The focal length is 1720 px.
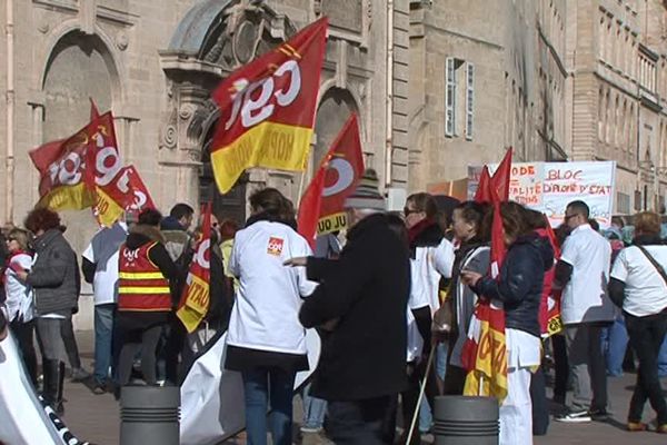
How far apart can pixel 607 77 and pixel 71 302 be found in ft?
187

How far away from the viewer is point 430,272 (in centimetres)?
1256

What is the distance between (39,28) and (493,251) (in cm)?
1171

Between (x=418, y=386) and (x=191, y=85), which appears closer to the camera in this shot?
(x=418, y=386)

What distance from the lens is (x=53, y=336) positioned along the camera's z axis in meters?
14.2

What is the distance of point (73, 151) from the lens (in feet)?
54.4

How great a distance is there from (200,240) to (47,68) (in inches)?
337

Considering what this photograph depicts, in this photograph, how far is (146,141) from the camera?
23.3m

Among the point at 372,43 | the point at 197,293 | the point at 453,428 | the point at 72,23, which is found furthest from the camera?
the point at 372,43

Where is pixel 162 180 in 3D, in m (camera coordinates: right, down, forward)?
(-2.35, -0.57, 23.66)

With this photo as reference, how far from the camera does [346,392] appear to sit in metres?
8.60

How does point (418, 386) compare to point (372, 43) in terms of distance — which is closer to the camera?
point (418, 386)

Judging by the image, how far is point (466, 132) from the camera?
3447cm

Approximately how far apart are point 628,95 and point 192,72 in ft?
179

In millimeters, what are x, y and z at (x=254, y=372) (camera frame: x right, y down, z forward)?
(-486, 915, 10492)

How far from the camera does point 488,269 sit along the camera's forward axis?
1091 centimetres

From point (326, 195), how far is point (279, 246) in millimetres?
1813

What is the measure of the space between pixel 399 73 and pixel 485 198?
696 inches

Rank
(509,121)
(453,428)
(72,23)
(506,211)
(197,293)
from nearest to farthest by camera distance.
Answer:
(453,428), (506,211), (197,293), (72,23), (509,121)

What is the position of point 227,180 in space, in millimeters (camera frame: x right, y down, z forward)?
(-709, -278, 11453)

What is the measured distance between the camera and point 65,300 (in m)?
14.4

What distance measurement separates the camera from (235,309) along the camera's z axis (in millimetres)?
10672

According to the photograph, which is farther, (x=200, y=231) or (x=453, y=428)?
(x=200, y=231)
